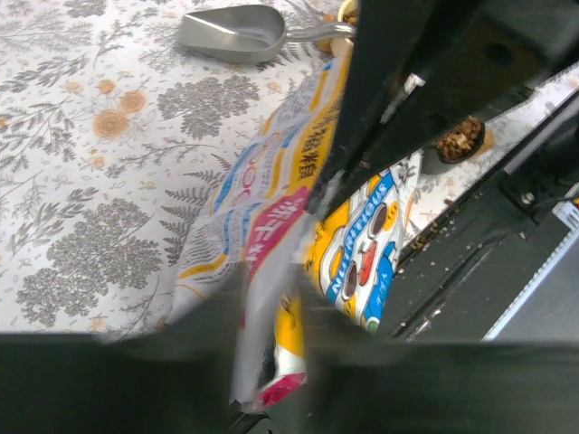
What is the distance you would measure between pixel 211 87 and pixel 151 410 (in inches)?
20.29

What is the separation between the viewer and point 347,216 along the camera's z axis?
0.234 metres

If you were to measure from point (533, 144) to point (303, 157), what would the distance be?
1.639ft

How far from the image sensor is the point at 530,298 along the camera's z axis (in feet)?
1.584

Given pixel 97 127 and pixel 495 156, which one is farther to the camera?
pixel 495 156

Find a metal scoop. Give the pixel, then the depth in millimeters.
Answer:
(237,32), 535 millimeters

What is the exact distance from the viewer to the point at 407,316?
1.462 ft

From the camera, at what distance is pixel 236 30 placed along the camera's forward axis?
0.534m

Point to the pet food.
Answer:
[459,137]

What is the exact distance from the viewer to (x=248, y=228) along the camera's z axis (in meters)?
0.227

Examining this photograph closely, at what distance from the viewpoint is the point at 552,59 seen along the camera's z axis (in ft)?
0.281

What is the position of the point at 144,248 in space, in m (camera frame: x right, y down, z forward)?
(-0.158, 0.034, 0.415)

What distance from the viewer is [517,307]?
1.559 feet

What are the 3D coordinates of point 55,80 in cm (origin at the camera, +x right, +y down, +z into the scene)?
(-28.8, -16.7, 46.4)

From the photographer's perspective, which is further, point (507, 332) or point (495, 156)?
point (495, 156)

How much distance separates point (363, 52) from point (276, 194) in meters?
0.119

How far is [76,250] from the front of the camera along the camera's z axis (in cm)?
40.1

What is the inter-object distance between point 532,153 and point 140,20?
22.58 inches

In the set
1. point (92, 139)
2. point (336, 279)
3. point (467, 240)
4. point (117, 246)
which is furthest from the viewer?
point (467, 240)
